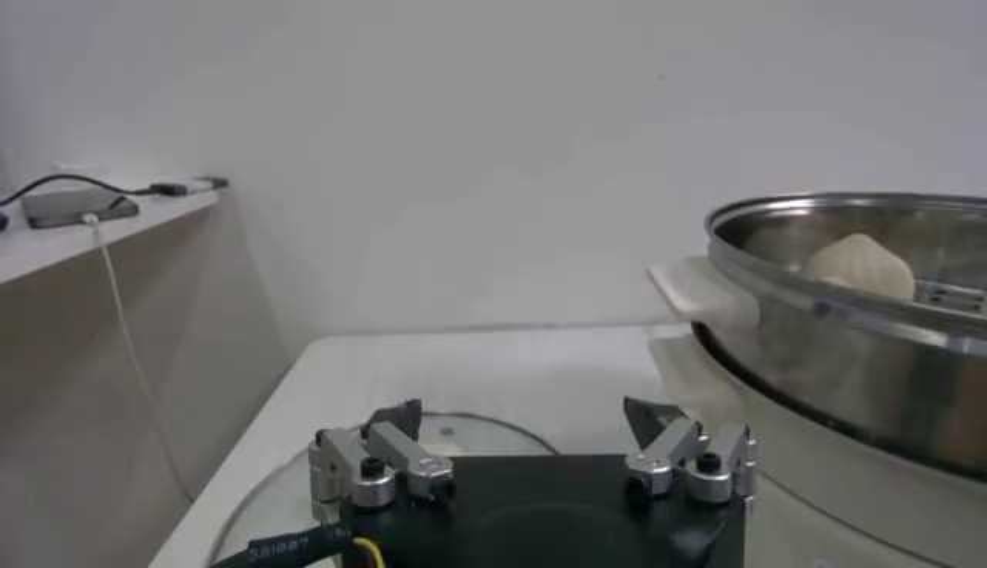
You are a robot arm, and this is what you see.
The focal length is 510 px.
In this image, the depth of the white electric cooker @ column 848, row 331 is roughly 23.3 cm.
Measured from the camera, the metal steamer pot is 21.9 cm away.
